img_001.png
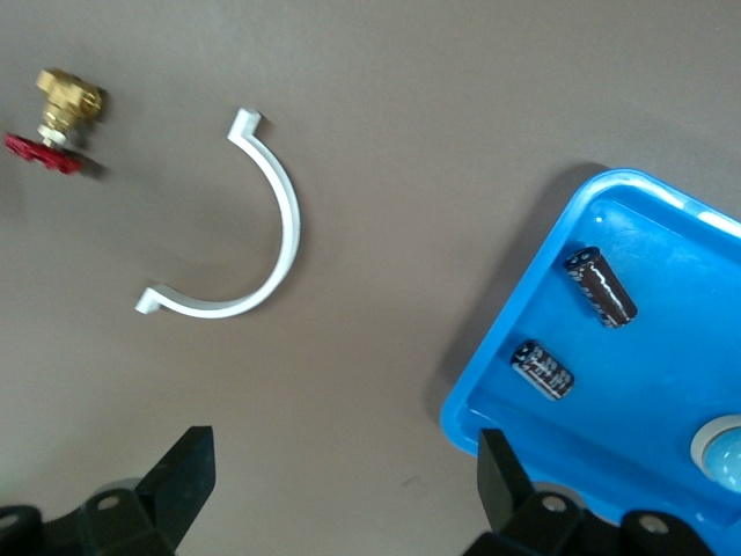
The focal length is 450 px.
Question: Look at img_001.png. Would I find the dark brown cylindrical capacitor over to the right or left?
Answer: Right

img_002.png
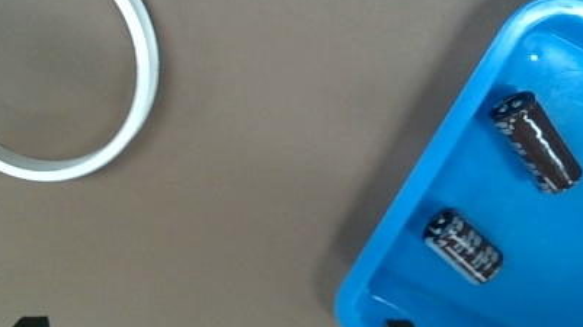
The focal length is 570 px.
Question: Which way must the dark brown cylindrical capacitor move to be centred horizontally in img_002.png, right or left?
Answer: Left

